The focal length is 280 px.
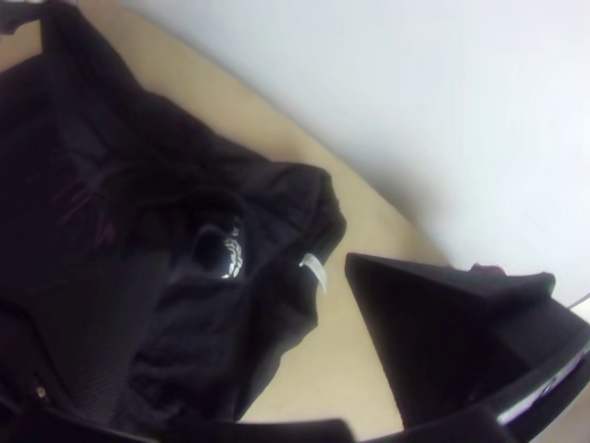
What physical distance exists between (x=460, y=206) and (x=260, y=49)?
0.52 meters

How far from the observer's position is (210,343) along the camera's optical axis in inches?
8.86

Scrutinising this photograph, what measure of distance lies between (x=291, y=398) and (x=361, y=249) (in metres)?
0.20

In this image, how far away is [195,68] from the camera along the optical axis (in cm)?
40.6

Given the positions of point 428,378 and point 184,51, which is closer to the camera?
point 428,378

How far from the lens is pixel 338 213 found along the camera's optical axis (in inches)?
13.04

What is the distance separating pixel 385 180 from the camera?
0.56 meters

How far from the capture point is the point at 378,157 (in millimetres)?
532

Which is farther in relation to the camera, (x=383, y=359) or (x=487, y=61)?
(x=487, y=61)

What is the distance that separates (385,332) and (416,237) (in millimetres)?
384

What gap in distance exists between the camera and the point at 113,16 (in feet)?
1.30

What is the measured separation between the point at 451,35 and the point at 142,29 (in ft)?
1.89

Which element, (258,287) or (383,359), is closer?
(383,359)

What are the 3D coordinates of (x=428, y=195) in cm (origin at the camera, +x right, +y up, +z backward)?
(27.0, 4.5, -52.3)

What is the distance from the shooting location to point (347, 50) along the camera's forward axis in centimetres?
42.0

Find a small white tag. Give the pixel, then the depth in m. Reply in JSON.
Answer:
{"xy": [316, 269], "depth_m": 0.303}

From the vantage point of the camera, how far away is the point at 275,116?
0.42 meters

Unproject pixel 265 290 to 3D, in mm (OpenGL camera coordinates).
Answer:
(-26, -65, -260)
